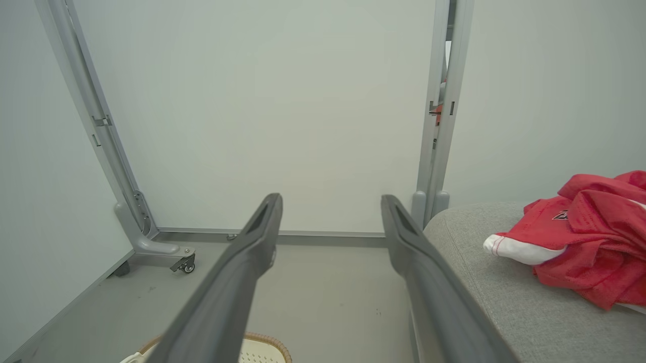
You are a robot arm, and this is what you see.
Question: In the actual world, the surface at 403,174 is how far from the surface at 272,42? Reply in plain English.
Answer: Measured in 3D, the distance from the surface at 403,174 to the surface at 272,42 is 493 mm.

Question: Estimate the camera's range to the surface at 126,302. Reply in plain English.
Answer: Along the camera's viewing axis, the surface at 126,302 is 692 mm out.

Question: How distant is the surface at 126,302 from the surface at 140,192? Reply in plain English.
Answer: The 3D distance between the surface at 140,192 and the surface at 126,302 comes to 349 mm.

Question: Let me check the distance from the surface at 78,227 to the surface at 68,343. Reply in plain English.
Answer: The segment joining the surface at 78,227 and the surface at 68,343 has a length of 294 mm.

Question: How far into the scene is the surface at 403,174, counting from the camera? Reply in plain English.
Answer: The image puts the surface at 403,174 at a depth of 713 mm.

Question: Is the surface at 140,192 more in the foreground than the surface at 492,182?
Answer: no

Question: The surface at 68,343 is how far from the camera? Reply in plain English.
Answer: From where the picture was taken, the surface at 68,343 is about 582 mm away.

